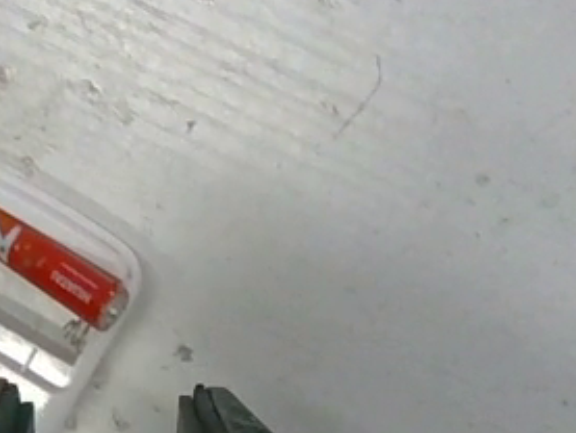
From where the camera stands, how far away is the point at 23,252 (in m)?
0.187

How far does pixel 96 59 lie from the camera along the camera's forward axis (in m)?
0.204

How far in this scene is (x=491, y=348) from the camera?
0.211 m

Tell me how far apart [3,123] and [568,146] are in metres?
0.125

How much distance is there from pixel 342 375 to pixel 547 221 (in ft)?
0.183

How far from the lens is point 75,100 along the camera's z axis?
8.02 inches

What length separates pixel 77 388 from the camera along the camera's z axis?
0.193 m

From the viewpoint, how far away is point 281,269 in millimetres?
208

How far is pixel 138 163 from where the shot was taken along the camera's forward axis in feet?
0.673

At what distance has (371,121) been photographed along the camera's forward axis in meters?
0.208

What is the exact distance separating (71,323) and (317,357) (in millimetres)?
57

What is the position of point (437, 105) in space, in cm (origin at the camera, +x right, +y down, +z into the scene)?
(3.1, -2.4, 20.9)

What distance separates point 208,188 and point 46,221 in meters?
0.037

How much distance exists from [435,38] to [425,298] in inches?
2.24

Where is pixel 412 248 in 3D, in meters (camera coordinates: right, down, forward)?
(0.027, 0.008, 0.210)

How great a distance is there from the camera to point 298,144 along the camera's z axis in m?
0.207

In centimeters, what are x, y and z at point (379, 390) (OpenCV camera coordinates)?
(2.0, 4.0, 21.0)

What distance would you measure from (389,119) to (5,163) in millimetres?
87
